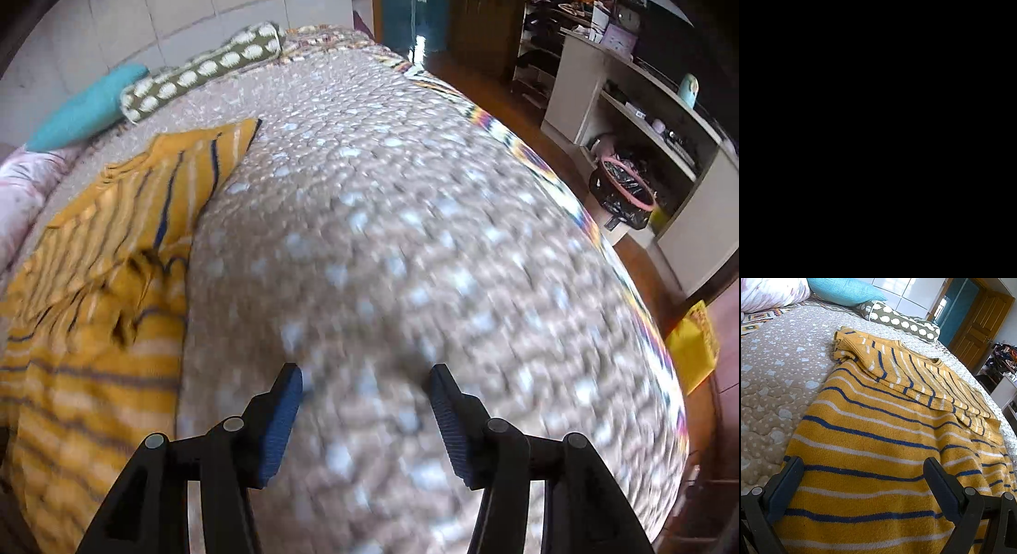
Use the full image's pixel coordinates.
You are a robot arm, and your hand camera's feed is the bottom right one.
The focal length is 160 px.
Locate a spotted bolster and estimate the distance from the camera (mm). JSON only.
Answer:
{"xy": [898, 319], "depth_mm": 621}

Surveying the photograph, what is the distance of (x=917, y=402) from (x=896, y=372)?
55mm

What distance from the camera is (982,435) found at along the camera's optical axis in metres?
0.24

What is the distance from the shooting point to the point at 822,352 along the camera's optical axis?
242mm

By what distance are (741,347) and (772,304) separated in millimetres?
352

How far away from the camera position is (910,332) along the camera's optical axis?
0.68 meters

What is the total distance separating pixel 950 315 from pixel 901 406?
340.9 cm

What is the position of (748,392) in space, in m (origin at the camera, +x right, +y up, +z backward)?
(-0.141, 0.026, -0.124)

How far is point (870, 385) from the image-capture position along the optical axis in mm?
212

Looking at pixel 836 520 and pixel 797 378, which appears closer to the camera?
pixel 836 520

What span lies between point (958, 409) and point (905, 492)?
7.90 inches

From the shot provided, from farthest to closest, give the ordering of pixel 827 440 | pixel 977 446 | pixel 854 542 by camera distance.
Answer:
1. pixel 977 446
2. pixel 827 440
3. pixel 854 542

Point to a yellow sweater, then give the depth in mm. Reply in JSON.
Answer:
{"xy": [865, 436], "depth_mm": 147}

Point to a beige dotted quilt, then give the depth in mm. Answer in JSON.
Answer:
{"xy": [746, 396], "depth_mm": 120}

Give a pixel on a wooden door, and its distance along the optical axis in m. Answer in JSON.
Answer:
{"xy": [979, 328], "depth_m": 2.120}

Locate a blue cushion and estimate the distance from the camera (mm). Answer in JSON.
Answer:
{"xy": [839, 286], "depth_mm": 490}

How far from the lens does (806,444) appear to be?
114 mm

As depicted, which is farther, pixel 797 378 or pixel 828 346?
pixel 828 346

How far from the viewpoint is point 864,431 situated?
152 mm

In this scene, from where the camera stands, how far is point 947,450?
17.0 centimetres

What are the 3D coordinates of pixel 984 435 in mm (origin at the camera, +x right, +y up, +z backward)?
(202, -37, -246)

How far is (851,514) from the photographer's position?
3.54 inches
